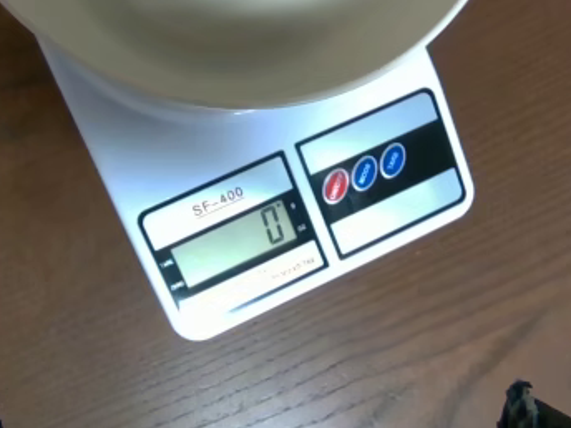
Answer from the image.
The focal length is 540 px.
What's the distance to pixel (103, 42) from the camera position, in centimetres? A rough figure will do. around 19 centimetres
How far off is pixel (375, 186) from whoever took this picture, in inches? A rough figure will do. around 10 inches
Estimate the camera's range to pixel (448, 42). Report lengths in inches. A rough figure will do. around 11 inches
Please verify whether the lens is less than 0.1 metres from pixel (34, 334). no
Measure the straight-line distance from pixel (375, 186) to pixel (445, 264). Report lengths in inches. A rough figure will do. around 2 inches
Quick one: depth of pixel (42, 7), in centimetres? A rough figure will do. around 16 centimetres
